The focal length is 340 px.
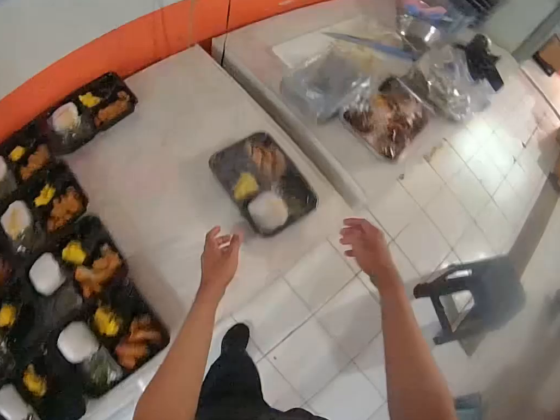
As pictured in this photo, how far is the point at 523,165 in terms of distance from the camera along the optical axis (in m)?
2.359

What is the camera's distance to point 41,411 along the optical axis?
1.629 ft

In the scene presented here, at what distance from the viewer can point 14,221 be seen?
60.3cm

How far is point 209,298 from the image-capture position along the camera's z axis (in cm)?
52.1

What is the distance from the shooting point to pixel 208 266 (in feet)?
1.874

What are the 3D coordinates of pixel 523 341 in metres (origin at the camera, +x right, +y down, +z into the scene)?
(1.570, 0.796, 1.611)

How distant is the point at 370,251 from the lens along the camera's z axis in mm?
530

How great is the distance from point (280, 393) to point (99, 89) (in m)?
1.423

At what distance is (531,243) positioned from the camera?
78.23 inches

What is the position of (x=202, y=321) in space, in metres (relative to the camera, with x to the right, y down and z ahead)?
(-0.122, 0.175, 0.497)

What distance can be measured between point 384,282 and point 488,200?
6.786 ft

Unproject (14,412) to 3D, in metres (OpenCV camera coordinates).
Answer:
(-0.579, 0.423, 0.452)

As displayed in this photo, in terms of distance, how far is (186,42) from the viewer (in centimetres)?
97.0

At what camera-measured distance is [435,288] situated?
1.662 metres
